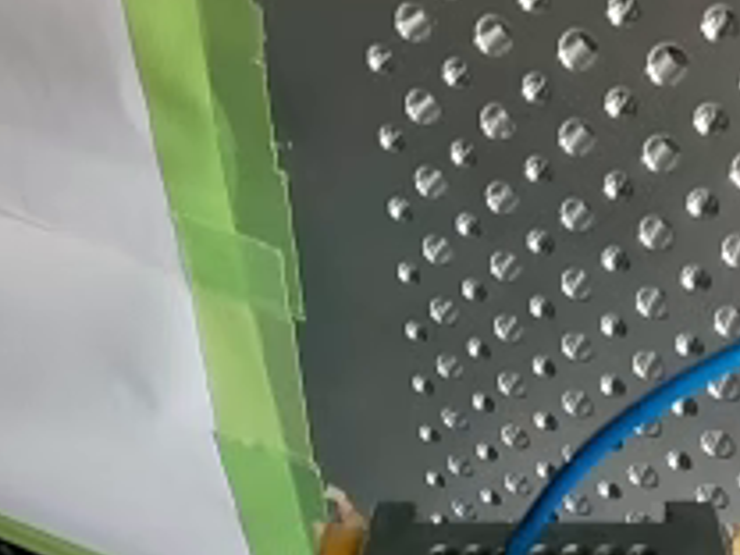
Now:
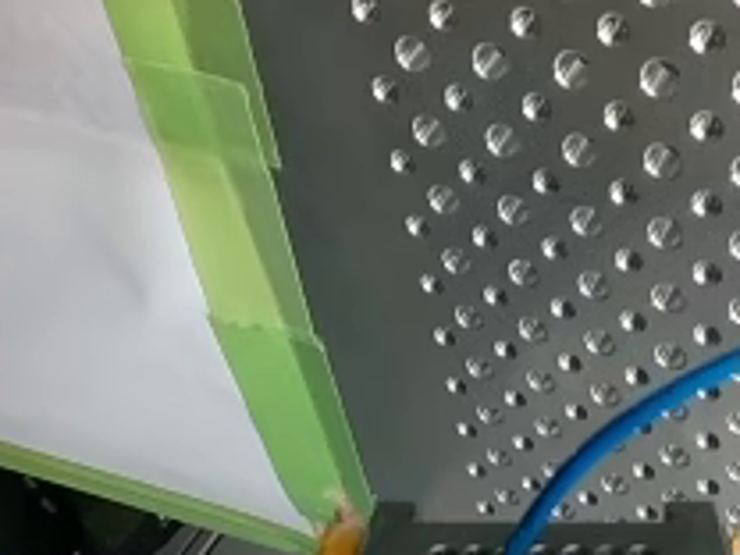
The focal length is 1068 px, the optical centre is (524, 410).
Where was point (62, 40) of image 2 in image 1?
[114, 186]
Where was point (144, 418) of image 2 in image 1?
[134, 508]
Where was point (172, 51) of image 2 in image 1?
[218, 213]
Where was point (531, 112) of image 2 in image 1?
[539, 313]
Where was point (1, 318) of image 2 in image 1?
[7, 402]
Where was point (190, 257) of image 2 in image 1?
[204, 380]
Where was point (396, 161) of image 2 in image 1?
[411, 333]
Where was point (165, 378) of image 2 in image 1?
[161, 477]
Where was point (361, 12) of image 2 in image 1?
[397, 212]
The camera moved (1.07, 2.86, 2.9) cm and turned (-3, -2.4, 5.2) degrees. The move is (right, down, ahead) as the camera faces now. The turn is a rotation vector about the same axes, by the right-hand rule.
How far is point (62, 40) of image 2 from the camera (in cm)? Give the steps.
In image 1: (114, 186)
Lens distortion: small
With the camera's turn undone = (114, 186) rotated by (3, 2.4, -5.2) degrees = (139, 167)
Parallax in y = 167 − 40 = 127 px
Pixels from centre = 167 − 410 = -243 px
Depth = (focal length × move down − pixels from centre × move ahead) ÷ parallax = (1068 × 2.86 − (-243) × 2.9) ÷ 127 = (3054.48 − (-704.7)) ÷ 127 = 3759.18 ÷ 127 = 29.6 cm
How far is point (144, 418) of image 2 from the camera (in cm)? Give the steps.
In image 1: (134, 508)
Lens distortion: small
With the camera's turn undone = (134, 508) rotated by (3, 2.4, -5.2) degrees = (193, 483)
Parallax in y = 483 − 418 = 65 px
Pixels from centre = 483 − 410 = 73 px
Depth = (focal length × move down − pixels from centre × move ahead) ÷ parallax = (1068 × 2.86 − 73 × 2.9) ÷ 65 = (3054.48 − 211.7) ÷ 65 = 2842.78 ÷ 65 = 43.7 cm
